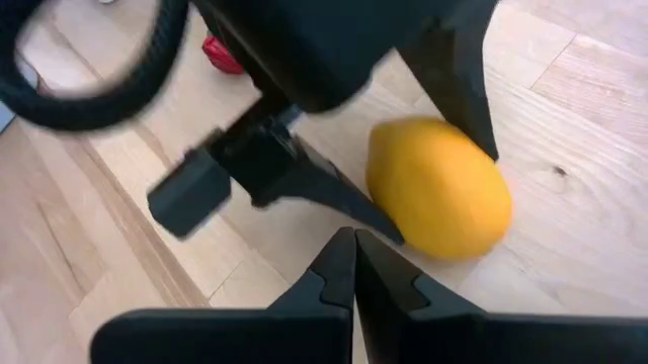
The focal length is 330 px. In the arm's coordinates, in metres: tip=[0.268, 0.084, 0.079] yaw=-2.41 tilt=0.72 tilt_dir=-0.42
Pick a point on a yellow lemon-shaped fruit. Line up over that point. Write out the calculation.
Yellow lemon-shaped fruit: at (435, 181)
Where the gripper would land: (395, 255)
Offset right in the picture ≈ 0.026 m
Offset up in the picture ≈ 0.028 m
Picture right, in the arm's axes = (cos(yaw), sin(yaw)) = (cos(-2.41), sin(-2.41)) = (-0.744, -0.668)
Picture up, in the arm's axes = (-sin(yaw), cos(yaw)) = (0.668, -0.744)
Move = offset right × picture right + offset up × picture up = 0.026 × (-0.744, -0.668) + 0.028 × (0.668, -0.744) = (-0.001, -0.038) m
New position = tip + move = (0.268, 0.084) + (-0.001, -0.038) = (0.267, 0.046) m
Distance to move = √((-0.001)² + (-0.038)²) = 0.038 m
Already lined up (within 0.02 m)? 0.038 ≥ 0.02, so no
